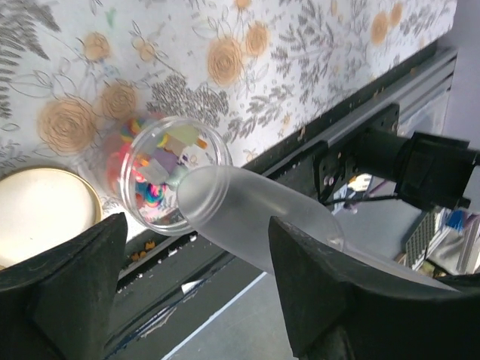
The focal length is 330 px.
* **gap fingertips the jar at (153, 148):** 8.9 cm.
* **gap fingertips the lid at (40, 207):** 13.8 cm.
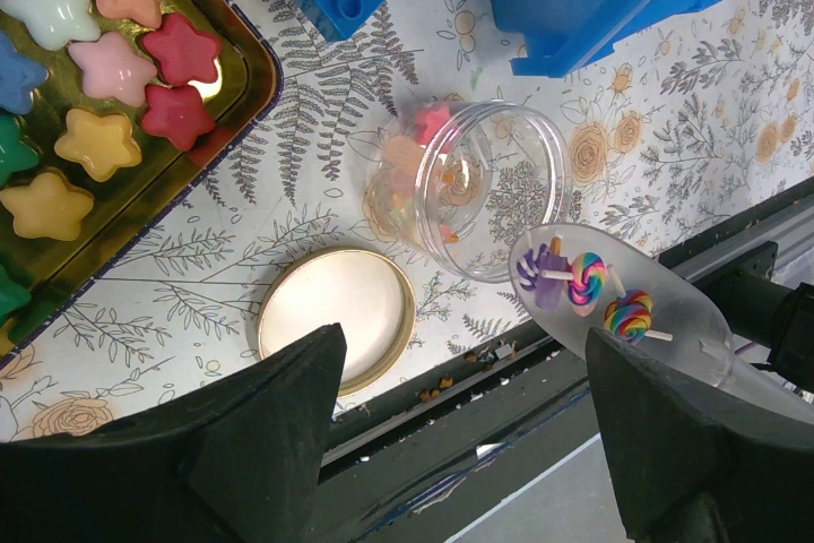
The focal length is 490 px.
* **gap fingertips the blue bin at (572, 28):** 14.6 cm.
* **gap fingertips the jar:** 15.3 cm.
